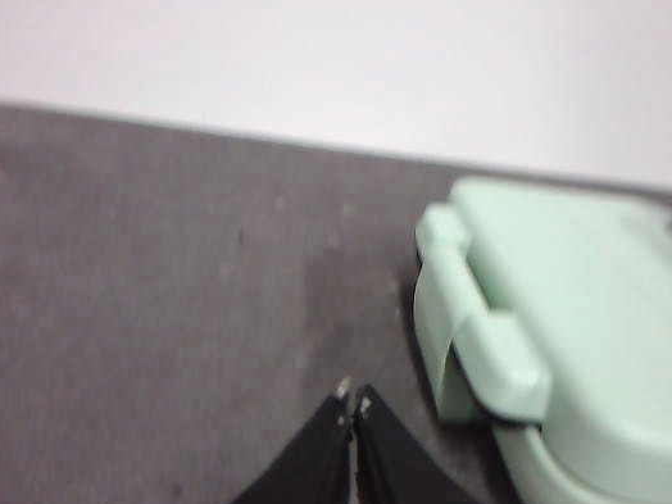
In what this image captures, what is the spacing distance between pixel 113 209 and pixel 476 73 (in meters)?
0.445

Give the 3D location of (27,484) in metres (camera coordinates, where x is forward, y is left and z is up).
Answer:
(0.237, 0.124, -0.093)

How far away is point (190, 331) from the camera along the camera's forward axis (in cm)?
33.8

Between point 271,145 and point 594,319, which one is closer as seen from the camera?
point 594,319

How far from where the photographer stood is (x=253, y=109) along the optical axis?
27.05 inches

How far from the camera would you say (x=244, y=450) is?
267mm

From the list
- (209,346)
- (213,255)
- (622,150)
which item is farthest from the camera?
(622,150)

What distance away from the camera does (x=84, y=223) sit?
433mm

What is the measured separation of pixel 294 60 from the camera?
2.177ft

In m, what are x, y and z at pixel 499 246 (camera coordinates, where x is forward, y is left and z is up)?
(0.307, -0.087, 0.003)

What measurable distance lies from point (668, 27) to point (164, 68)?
0.579m

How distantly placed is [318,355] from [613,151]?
583 millimetres

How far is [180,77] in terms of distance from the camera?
66.5 centimetres

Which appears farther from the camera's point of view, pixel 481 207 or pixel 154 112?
pixel 154 112

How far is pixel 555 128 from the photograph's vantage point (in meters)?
0.728

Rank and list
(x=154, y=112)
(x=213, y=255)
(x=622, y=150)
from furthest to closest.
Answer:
(x=622, y=150), (x=154, y=112), (x=213, y=255)

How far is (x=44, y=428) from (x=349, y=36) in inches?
20.76

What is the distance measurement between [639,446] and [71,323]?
285 millimetres

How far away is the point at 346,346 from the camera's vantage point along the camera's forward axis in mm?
347

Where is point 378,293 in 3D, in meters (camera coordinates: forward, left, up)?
(0.407, -0.030, -0.029)

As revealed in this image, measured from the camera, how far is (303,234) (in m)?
0.472

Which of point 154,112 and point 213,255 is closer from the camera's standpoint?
point 213,255

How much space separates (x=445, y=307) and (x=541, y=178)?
0.469 m
